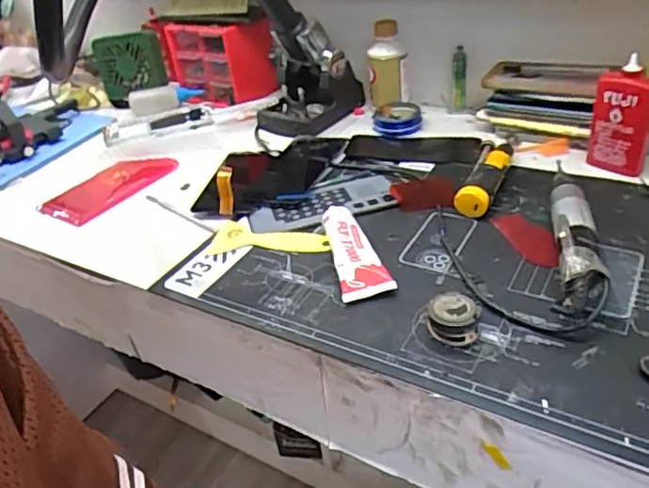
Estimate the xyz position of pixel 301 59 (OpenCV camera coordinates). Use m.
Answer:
(-0.028, -0.222, 0.696)

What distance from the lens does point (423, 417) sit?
0.419 m

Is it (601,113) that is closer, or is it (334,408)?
(334,408)

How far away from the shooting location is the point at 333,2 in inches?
22.19

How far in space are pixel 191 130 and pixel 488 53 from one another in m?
0.400

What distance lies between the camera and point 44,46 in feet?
1.264

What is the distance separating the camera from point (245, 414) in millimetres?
1196

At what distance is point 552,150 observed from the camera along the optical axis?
2.183ft

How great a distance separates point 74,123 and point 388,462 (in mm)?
630

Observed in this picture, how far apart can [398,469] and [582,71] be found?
479 millimetres

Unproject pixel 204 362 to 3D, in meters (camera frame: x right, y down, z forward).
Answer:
(-0.112, 0.110, 0.540)

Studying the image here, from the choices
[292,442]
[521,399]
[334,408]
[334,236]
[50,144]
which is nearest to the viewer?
[521,399]

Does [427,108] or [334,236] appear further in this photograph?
[427,108]

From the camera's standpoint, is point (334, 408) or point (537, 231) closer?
point (334, 408)

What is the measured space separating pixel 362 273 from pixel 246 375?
0.454ft

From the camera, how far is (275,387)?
500 millimetres

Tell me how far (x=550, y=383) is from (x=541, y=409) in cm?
2.3

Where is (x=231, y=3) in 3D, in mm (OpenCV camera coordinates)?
(-112, -290, 697)

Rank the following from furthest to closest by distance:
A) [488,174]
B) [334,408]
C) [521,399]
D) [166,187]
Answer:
[166,187]
[488,174]
[334,408]
[521,399]

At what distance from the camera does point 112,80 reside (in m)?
0.825

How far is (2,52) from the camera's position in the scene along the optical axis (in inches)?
37.90

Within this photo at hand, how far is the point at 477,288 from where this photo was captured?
47.7 centimetres

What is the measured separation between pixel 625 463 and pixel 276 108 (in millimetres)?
569
